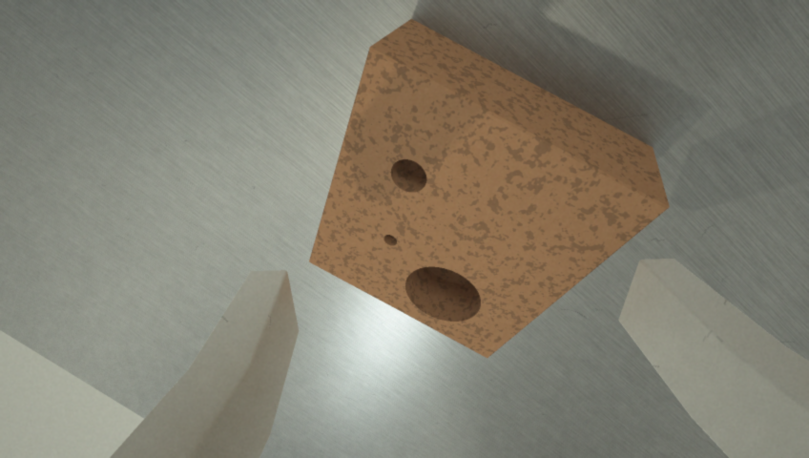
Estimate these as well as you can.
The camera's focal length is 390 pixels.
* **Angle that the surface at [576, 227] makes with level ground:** 0 deg
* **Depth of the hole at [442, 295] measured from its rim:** 2 centimeters
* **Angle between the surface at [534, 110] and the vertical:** 0 deg
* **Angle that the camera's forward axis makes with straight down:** 44 deg
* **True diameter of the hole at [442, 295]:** 3 centimeters
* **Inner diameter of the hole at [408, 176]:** 1 centimeter
